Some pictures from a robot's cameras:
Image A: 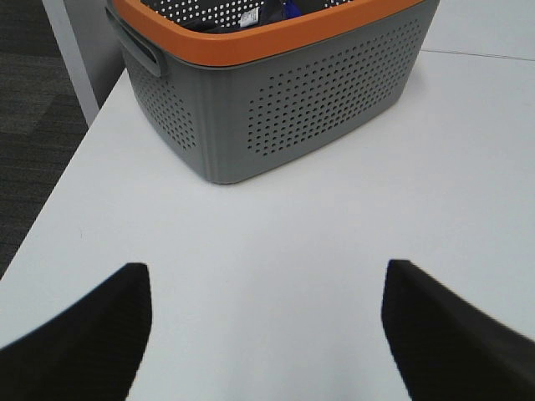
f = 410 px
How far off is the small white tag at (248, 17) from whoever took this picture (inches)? Approximately 23 inches.
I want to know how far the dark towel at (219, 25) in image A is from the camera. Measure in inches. Approximately 24 inches.
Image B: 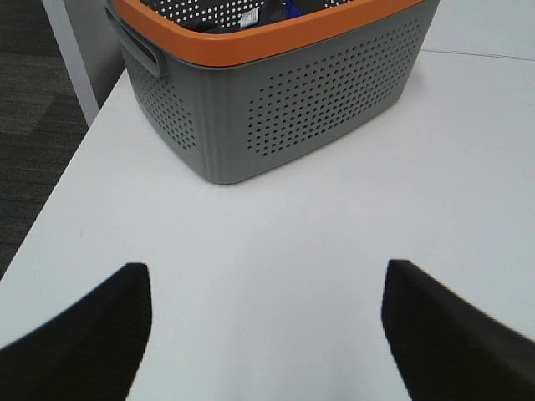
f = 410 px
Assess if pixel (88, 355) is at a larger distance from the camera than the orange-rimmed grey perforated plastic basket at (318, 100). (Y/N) N.
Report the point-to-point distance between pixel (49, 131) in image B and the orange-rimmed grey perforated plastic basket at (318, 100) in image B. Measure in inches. Approximately 53 inches.
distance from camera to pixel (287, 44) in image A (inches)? Approximately 14 inches.
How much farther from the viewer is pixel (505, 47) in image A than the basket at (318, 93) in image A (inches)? Approximately 11 inches.
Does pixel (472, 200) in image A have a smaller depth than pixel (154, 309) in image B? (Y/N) N.
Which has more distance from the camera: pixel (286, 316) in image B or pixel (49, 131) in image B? Pixel (49, 131) in image B.
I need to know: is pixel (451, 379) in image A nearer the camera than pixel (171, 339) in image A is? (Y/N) Y.
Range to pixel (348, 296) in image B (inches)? Approximately 15 inches.
